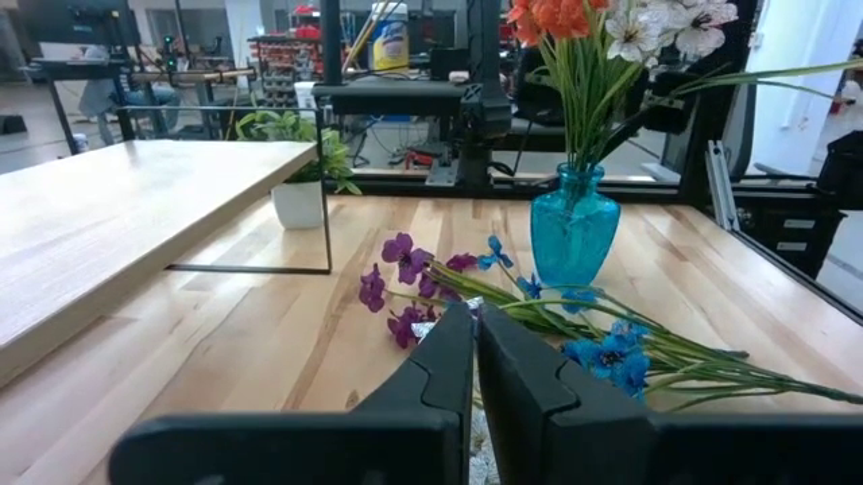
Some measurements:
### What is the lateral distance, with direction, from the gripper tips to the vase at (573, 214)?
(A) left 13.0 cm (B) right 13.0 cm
B

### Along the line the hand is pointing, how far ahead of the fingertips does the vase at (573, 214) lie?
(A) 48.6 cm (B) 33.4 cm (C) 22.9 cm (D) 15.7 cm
B

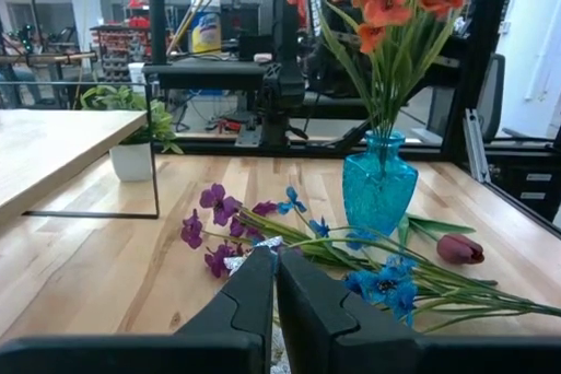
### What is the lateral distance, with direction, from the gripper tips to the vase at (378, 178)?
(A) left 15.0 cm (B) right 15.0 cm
B

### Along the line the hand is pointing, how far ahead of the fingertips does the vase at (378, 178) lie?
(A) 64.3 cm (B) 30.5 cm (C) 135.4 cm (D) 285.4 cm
B

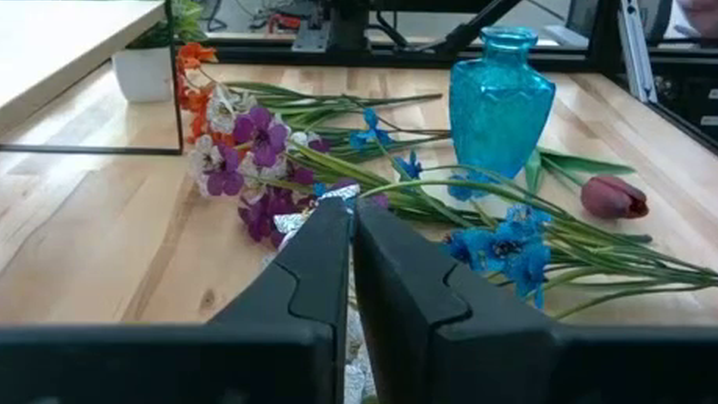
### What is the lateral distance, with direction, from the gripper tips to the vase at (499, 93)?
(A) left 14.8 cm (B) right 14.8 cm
B

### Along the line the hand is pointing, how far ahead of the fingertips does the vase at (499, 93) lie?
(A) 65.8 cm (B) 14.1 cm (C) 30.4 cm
C

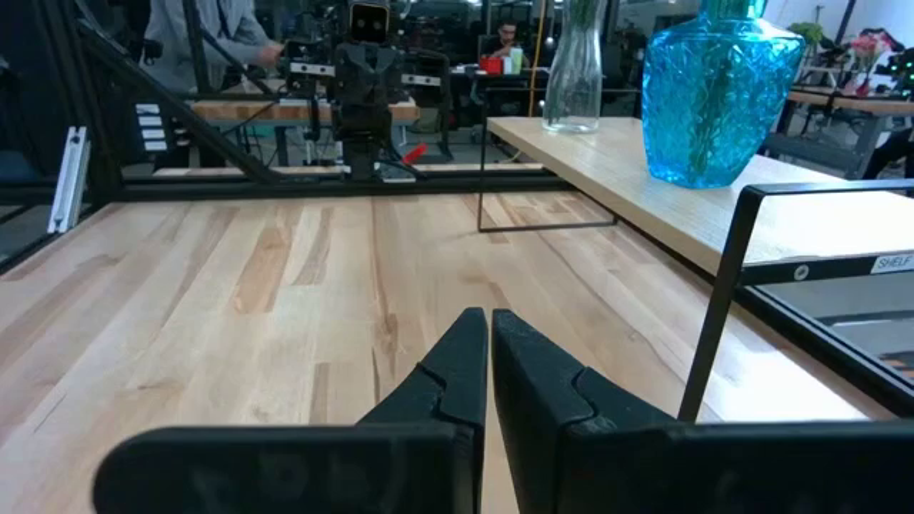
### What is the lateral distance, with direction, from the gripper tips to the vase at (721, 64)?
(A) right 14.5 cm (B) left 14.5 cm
A

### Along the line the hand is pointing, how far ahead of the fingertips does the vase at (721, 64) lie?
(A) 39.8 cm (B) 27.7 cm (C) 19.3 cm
C

